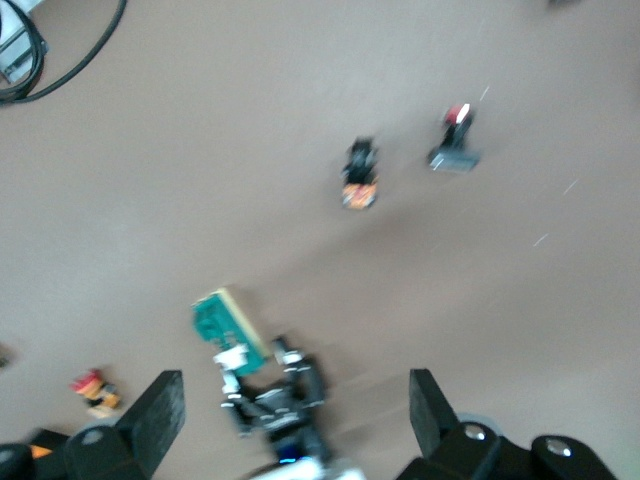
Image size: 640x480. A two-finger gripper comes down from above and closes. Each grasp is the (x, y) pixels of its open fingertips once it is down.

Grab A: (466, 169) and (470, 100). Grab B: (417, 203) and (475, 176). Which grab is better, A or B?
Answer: A

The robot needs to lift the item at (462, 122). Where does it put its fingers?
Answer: [[420, 161], [480, 129]]

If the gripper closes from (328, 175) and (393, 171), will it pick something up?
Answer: Yes

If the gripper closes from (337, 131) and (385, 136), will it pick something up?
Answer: No

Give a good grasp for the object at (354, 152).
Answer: [[337, 171], [384, 172]]

